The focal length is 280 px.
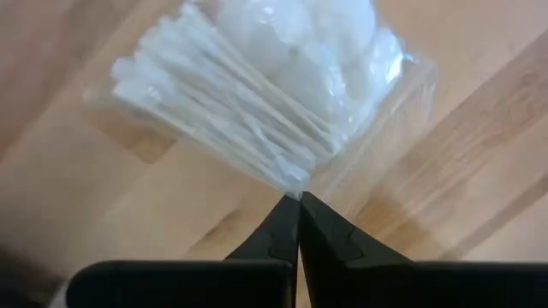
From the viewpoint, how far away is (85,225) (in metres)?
0.125

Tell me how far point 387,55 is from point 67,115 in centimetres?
13.4

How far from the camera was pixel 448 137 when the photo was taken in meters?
0.149

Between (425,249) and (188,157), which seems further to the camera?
(425,249)

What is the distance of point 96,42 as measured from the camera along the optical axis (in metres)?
0.098

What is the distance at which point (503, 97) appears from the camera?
146 millimetres

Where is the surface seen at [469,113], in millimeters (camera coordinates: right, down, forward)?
(103, -23, 146)

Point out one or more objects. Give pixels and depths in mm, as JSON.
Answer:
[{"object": "white packet", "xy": [266, 95], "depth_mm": 119}]

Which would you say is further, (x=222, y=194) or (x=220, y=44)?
(x=222, y=194)

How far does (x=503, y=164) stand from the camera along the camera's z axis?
0.547ft

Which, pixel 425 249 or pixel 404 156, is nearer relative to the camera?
pixel 404 156

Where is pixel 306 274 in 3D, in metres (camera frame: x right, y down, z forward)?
(0.010, 0.039, 0.091)

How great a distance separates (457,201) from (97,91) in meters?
0.200

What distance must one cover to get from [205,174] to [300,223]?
2.34 inches

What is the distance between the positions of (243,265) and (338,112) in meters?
0.106

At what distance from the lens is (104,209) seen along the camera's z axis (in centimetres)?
12.4

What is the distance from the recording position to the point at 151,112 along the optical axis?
0.112m

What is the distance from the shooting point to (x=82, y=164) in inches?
4.49
